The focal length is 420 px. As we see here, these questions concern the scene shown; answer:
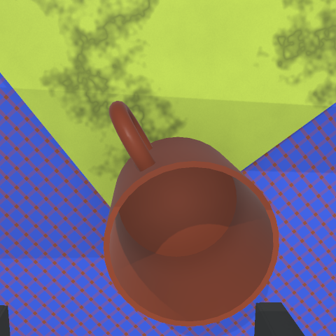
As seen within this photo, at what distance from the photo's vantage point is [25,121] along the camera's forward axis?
0.276m

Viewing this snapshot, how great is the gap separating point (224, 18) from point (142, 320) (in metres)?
0.222

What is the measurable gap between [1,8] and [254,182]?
0.667ft

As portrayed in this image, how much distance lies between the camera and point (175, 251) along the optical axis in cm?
29.5

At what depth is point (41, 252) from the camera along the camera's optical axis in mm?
296

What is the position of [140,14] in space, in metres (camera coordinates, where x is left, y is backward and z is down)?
(0.018, -0.264, -0.098)

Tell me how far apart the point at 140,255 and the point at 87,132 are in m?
0.089

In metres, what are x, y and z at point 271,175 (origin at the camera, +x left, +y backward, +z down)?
(-0.073, -0.295, 0.005)

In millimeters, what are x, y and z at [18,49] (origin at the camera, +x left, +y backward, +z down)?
(96, -264, -76)

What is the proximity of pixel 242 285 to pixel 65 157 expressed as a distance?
14.3cm

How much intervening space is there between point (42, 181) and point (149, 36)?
0.122m

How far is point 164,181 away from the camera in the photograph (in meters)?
0.284

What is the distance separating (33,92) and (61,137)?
34 millimetres

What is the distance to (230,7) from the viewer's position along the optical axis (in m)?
0.267

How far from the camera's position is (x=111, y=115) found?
215 mm

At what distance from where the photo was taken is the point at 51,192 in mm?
287

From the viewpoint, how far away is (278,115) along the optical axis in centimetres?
28.4

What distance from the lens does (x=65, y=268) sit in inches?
11.81
